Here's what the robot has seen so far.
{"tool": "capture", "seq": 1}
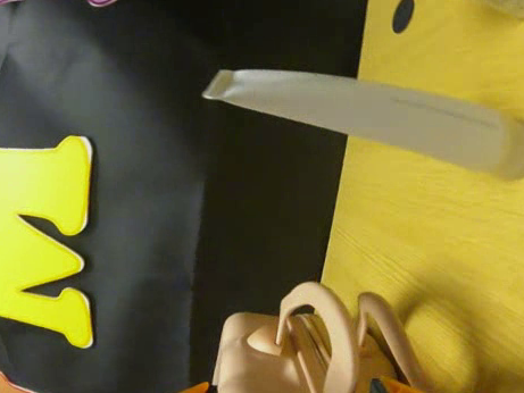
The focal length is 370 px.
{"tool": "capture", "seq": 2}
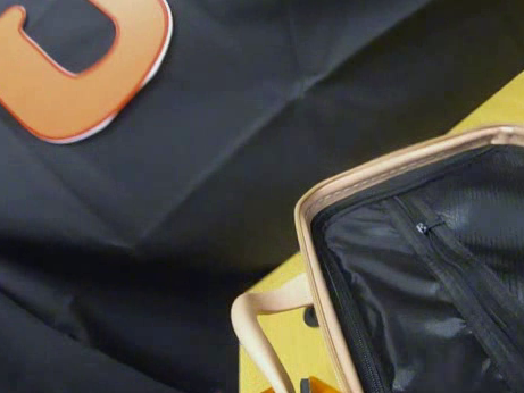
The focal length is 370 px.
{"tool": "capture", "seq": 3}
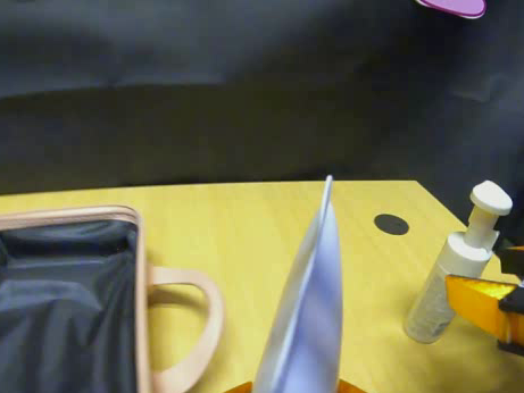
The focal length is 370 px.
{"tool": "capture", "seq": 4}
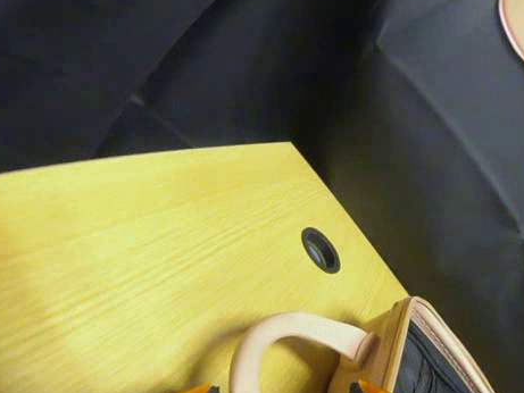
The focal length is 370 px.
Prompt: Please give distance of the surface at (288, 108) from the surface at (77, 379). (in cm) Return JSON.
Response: {"value_cm": 42.6}

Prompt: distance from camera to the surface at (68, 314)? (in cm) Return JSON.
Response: {"value_cm": 13.7}

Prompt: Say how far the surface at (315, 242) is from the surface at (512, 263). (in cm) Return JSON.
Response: {"value_cm": 26.2}

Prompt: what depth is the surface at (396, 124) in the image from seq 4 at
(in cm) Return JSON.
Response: {"value_cm": 39.8}

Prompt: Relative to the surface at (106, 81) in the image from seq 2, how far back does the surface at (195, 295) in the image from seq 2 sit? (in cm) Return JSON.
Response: {"value_cm": 11.9}

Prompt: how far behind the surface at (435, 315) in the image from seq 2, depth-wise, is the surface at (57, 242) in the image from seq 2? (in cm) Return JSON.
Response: {"value_cm": 24.8}

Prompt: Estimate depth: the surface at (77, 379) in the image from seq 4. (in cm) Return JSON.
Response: {"value_cm": 11.8}

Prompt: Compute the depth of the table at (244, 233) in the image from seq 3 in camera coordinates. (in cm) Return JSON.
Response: {"value_cm": 45.9}

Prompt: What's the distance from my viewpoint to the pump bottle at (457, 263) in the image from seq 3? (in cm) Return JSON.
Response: {"value_cm": 25.8}

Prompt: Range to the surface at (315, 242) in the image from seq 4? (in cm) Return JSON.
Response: {"value_cm": 33.4}

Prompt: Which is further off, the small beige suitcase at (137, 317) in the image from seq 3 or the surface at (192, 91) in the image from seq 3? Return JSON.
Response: {"value": "surface at (192, 91) in the image from seq 3"}

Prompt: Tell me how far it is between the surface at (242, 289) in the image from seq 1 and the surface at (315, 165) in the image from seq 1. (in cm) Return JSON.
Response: {"value_cm": 21.5}

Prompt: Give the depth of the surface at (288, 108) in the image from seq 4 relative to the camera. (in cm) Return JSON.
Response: {"value_cm": 46.6}

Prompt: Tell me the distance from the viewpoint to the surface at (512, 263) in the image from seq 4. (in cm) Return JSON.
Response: {"value_cm": 36.0}

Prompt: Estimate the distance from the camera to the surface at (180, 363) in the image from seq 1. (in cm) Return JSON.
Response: {"value_cm": 48.1}

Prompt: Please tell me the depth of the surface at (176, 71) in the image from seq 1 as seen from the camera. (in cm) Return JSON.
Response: {"value_cm": 44.0}

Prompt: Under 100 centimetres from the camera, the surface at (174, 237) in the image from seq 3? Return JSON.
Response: {"value": true}

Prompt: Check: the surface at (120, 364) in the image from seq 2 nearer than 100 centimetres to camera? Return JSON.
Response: {"value": true}

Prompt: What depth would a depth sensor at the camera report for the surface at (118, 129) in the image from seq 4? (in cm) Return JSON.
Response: {"value_cm": 54.3}

